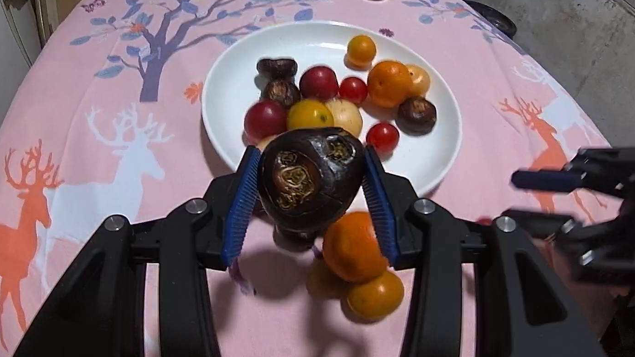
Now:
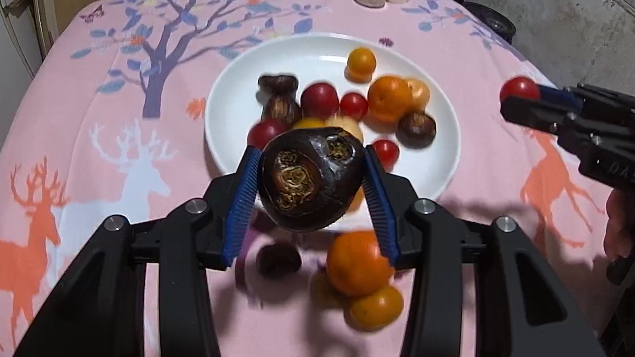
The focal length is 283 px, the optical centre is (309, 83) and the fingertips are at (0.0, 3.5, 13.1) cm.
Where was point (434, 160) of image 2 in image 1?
[435, 147]
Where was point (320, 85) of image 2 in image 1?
[320, 69]
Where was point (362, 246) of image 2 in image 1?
[360, 229]
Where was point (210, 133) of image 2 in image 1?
[207, 117]
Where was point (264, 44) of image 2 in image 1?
[263, 30]
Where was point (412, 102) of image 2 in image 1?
[412, 88]
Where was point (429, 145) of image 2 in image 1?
[429, 131]
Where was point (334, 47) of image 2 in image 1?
[334, 35]
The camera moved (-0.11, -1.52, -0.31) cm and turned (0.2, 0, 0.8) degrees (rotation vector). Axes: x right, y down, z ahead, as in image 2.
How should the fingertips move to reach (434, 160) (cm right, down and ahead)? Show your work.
In image 1: (435, 147)
Lens distortion: too large to triangulate
Depth by eye ≈ 25.2 cm
Right of the camera ≈ 12.3 cm
Down from the camera ≈ 7.5 cm
Offset = (right, down, depth) - fingertips = (12.3, 7.5, 25.2) - (0.0, 3.5, 13.1) = (12.3, 4.0, 12.1) cm
Is that point where the fingertips would close? no
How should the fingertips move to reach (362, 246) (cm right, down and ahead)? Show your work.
In image 1: (360, 229)
Lens distortion: too large to triangulate
Depth by eye ≈ 14.5 cm
Right of the camera ≈ 3.1 cm
Down from the camera ≈ 9.6 cm
Offset = (right, down, depth) - fingertips = (3.1, 9.6, 14.5) - (0.0, 3.5, 13.1) = (3.1, 6.1, 1.4) cm
Is that point where the fingertips would close? no
